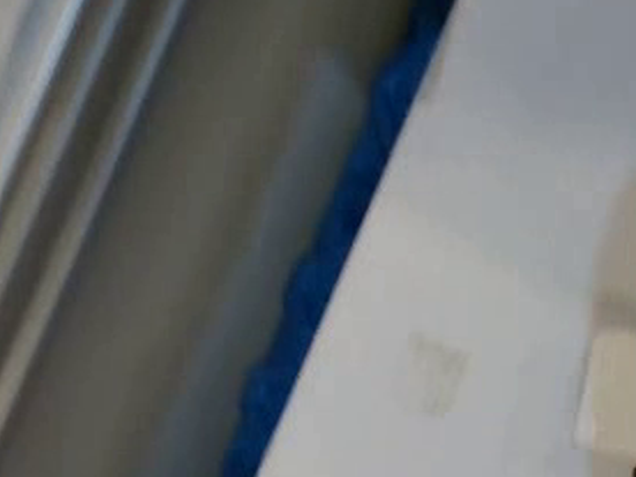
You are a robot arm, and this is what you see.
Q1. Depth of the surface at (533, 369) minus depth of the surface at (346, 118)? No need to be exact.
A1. -29 cm.

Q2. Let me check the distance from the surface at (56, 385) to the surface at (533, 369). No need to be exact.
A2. 24 cm.

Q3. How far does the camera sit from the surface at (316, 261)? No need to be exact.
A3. 63 cm.

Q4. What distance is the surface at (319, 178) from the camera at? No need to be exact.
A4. 67 cm.

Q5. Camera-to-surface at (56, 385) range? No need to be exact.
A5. 55 cm.

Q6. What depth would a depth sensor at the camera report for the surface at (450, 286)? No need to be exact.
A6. 39 cm.

